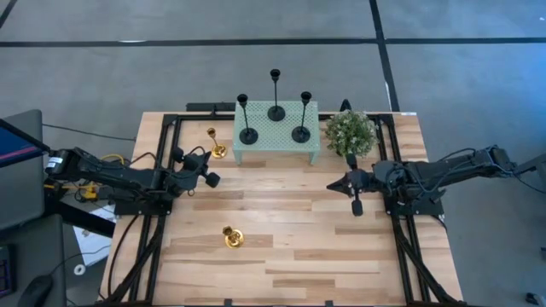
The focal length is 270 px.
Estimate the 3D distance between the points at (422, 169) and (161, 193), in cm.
76.6
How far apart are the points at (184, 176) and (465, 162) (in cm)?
79.8
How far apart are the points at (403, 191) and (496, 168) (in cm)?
25.8
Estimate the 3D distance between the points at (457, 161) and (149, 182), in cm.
89.7
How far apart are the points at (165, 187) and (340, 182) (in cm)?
54.1
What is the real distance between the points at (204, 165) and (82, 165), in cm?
34.5
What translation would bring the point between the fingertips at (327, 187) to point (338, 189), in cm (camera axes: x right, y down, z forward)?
3.0, 0.5, -2.7
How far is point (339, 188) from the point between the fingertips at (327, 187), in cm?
4.5
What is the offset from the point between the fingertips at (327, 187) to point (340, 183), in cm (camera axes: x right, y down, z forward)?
4.0, -1.3, -1.8
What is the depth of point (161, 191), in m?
0.820
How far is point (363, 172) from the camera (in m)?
0.800
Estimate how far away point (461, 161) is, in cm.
75.2
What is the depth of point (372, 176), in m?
0.811
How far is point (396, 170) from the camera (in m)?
0.725
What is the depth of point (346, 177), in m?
0.845
